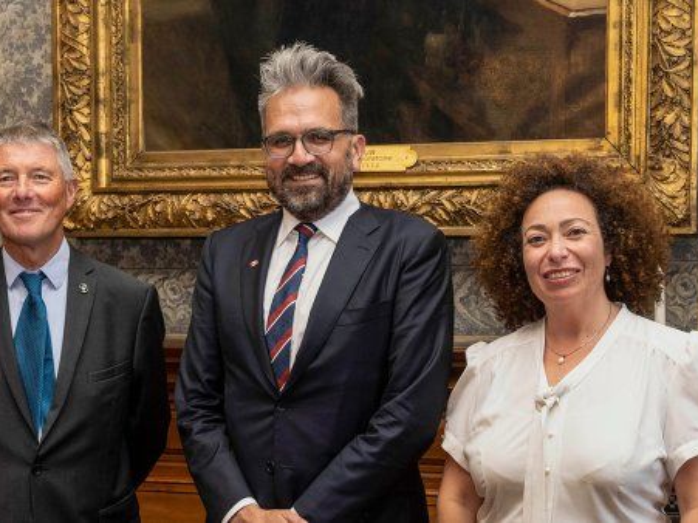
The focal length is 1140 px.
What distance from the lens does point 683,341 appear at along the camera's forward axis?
92.7 inches

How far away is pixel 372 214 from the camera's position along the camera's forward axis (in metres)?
2.66

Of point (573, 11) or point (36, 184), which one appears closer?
point (36, 184)

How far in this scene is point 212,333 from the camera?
2.66 metres

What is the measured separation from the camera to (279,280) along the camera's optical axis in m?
2.63

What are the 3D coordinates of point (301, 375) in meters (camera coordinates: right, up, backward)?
(-0.11, -0.25, -2.50)

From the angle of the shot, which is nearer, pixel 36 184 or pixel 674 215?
pixel 36 184

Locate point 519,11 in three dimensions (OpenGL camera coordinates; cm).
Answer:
(56, 83, -377)

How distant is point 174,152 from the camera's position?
4131mm

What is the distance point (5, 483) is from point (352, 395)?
800 mm

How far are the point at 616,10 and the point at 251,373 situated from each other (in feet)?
6.08

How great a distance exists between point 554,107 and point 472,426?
5.18 feet

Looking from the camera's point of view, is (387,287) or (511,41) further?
(511,41)

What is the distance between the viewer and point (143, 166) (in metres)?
4.14

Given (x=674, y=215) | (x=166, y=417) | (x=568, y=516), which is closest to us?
(x=568, y=516)

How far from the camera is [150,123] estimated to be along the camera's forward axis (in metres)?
4.17

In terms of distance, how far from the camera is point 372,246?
8.50 ft

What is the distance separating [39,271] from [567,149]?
1.82 meters

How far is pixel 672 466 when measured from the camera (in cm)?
229

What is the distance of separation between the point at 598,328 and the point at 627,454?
0.30 m

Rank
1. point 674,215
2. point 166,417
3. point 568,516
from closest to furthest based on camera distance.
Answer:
point 568,516
point 166,417
point 674,215

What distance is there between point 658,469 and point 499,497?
0.33m

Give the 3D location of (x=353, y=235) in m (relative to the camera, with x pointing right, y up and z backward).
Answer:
(0.01, 0.06, -2.61)
